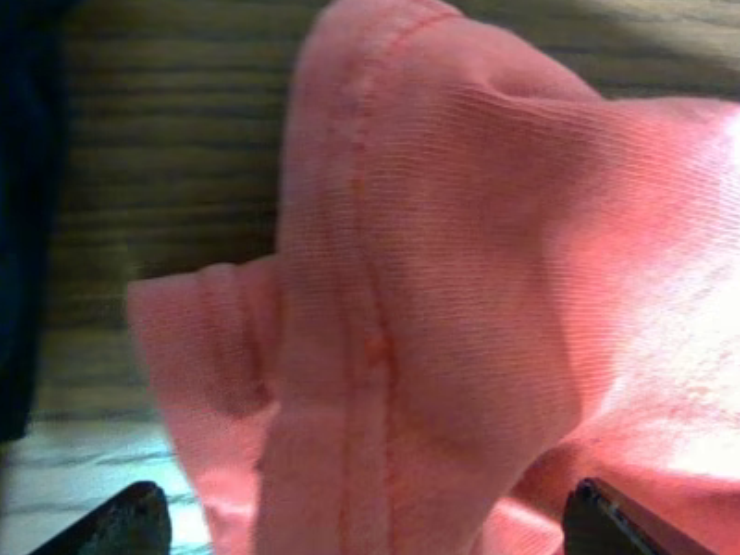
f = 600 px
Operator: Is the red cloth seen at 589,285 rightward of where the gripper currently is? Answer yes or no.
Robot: Yes
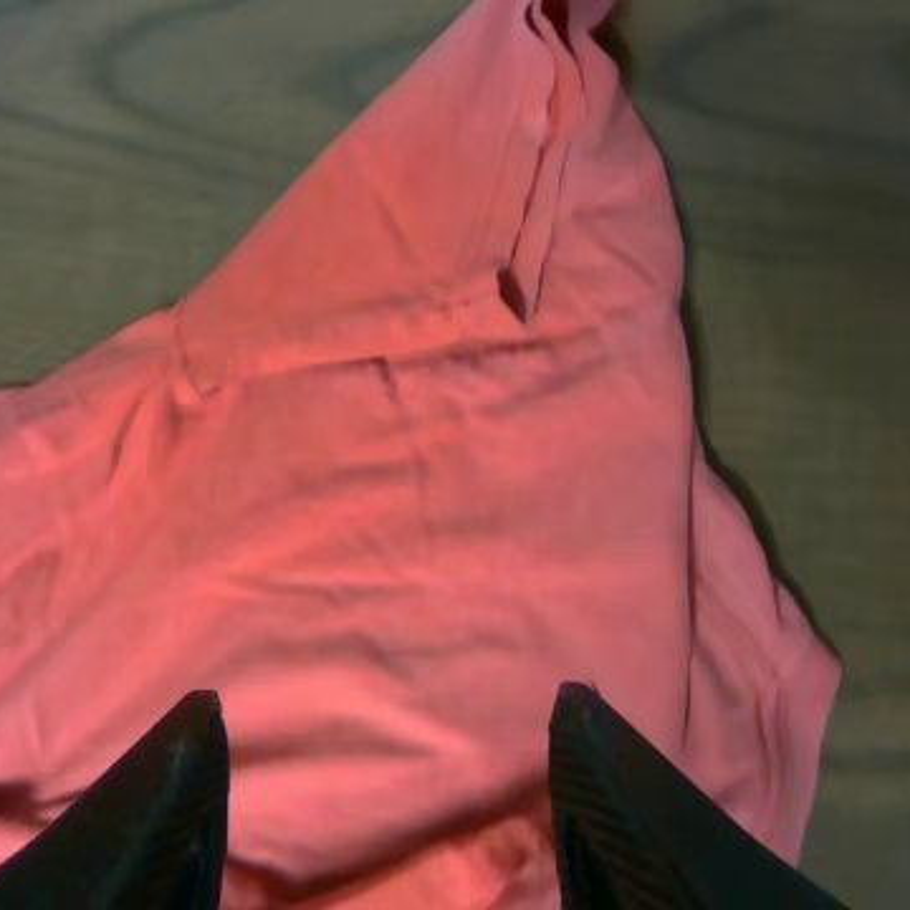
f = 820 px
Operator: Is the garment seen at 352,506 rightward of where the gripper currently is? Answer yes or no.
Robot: No
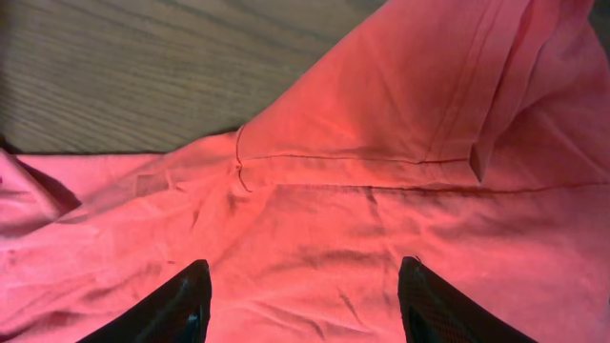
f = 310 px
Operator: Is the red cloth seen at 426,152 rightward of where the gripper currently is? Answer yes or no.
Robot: Yes
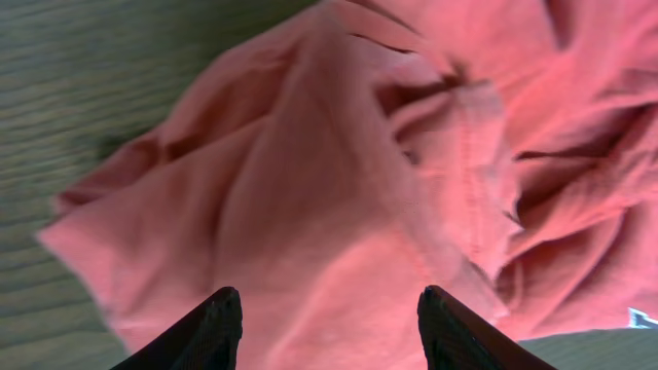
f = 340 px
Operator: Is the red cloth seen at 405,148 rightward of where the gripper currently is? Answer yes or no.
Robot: Yes
